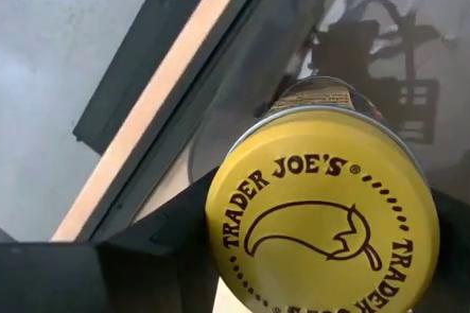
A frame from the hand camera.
Can you tell me the distance from the gripper's fingers to the yellow lid @ (320, 223) (meters)? Answer: 0.041 m
